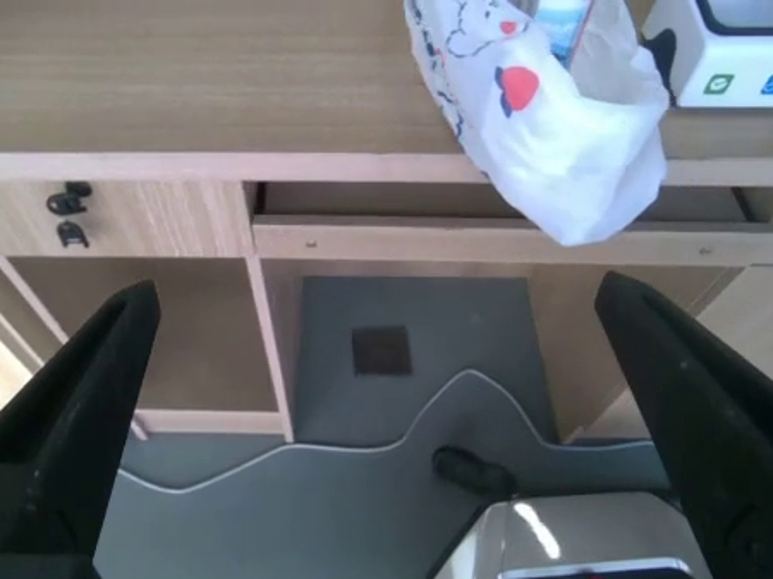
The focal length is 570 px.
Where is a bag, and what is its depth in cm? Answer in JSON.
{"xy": [553, 127], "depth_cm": 33.1}
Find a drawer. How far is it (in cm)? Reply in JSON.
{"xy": [176, 220], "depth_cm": 52.3}
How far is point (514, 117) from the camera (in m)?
0.344
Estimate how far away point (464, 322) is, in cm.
116.2
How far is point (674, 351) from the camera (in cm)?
10.3
